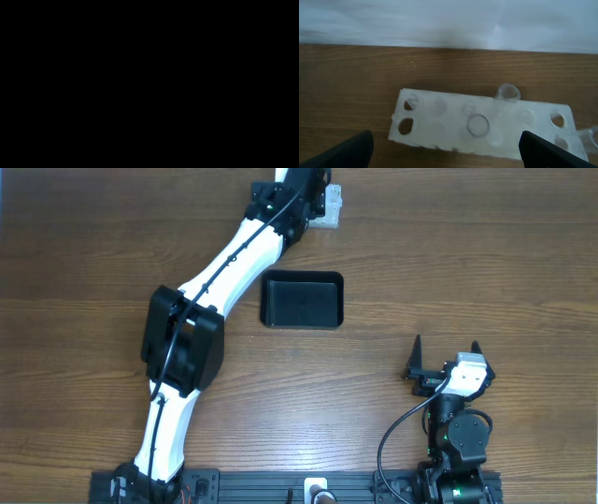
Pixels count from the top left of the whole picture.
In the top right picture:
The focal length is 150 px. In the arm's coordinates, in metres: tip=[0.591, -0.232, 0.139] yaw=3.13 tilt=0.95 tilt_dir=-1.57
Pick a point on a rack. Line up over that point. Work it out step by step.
Rack: pixel (448, 134)
Where the gripper would land: (447, 148)
Error right in the picture: about 0.002 m
Error up in the picture: about 0.013 m
Picture right, in the arm's axes = (cos(yaw), sin(yaw)) = (cos(3.13), sin(3.13)) = (-1.000, 0.012)
Picture up, in the arm's axes = (-sin(yaw), cos(yaw)) = (-0.012, -1.000)
Move = error right * picture right + error up * picture up = 0.002 * (-1.000, 0.012) + 0.013 * (-0.012, -1.000) = (-0.002, -0.013) m
Goal = tip + move = (0.591, -0.232) + (-0.002, -0.013) = (0.589, -0.245) m
Distance to move = sqrt((-0.002)^2 + (-0.013)^2) = 0.013 m
Lined up before moving (within 0.02 m)? 0.013 < 0.02, so yes
